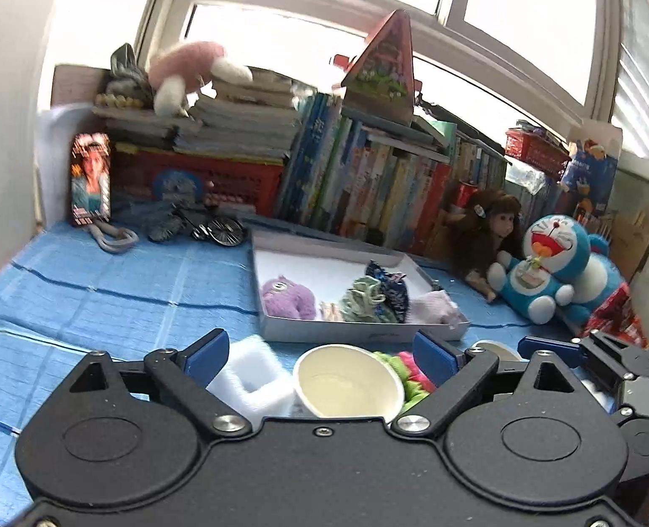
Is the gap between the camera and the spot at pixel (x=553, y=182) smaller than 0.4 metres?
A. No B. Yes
A
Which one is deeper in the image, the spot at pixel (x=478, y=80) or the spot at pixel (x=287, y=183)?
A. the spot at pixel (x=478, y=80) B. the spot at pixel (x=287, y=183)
A
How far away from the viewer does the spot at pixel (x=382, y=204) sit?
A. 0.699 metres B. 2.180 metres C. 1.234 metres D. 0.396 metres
A
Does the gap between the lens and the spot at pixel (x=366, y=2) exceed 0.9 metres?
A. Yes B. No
B
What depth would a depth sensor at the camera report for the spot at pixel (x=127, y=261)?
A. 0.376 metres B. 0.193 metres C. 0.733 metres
A
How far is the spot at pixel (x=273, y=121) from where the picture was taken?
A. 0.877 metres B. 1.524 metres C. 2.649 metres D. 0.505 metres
D
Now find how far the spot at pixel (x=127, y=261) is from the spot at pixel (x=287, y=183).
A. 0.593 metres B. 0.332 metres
B
